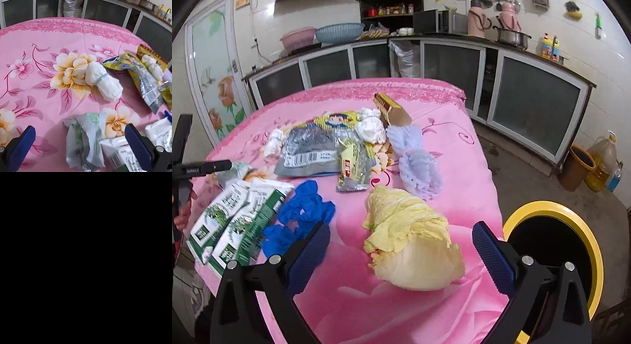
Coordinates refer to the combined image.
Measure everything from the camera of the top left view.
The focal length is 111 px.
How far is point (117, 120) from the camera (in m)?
0.180
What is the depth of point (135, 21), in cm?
96.8
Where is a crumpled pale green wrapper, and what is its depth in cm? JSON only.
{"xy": [85, 145], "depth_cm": 10.7}
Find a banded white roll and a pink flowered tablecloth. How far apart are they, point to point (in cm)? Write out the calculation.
Banded white roll: at (103, 82), depth ≈ 19.0 cm
Pink flowered tablecloth: at (8, 47), depth ≈ 25.7 cm
Difference in the image plane ≈ 28.0 cm
Depth difference = 25.7 − 19.0 = 6.7 cm
Total distance = √(difference in the image plane² + depth difference²) = √(28.0² + 6.7²) = 28.8 cm
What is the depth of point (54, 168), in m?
0.120
